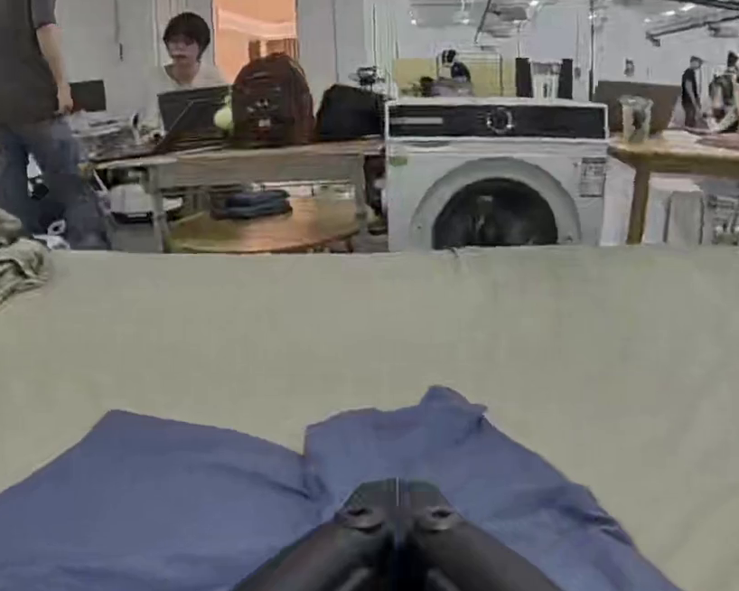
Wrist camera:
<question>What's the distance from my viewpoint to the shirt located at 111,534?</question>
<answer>0.330m</answer>
